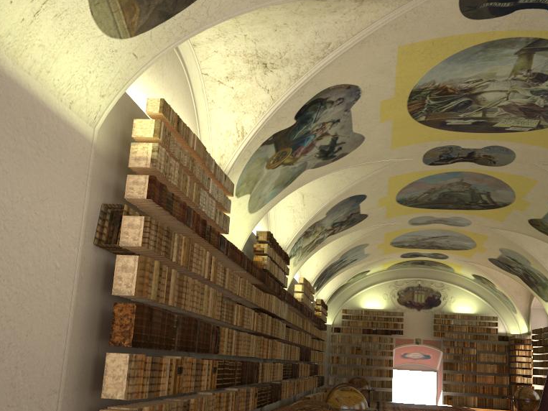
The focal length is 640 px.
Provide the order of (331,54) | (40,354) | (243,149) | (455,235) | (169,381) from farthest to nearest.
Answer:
(455,235) > (243,149) > (331,54) > (169,381) > (40,354)

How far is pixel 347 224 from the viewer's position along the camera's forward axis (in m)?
22.3

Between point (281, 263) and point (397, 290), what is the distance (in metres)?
19.8

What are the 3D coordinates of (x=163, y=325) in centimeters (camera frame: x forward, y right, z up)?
(789, -136, -149)

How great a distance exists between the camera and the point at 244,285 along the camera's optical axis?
12.7 metres

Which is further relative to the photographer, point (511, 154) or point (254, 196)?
point (511, 154)

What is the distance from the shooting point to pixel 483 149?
1646cm

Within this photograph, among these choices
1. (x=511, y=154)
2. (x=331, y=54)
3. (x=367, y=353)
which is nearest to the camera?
(x=331, y=54)

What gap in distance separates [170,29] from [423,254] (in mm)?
26155

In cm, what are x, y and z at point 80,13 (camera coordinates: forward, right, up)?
(622, -184, 183)

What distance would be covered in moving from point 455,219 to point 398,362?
15418 millimetres

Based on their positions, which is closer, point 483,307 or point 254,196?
point 254,196

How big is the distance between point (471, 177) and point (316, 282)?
10.7 meters

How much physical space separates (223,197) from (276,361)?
1114 cm

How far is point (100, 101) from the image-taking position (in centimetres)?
718

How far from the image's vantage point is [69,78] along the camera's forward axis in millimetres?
6506

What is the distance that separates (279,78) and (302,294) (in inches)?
509

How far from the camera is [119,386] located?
22.9 ft

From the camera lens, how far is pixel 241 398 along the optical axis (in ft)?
41.8

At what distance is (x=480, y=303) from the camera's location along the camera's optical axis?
114 ft

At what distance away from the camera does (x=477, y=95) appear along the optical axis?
526 inches

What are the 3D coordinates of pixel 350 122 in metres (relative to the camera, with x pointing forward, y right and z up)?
(13.62, 1.63, 1.77)

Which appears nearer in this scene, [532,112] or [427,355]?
[532,112]
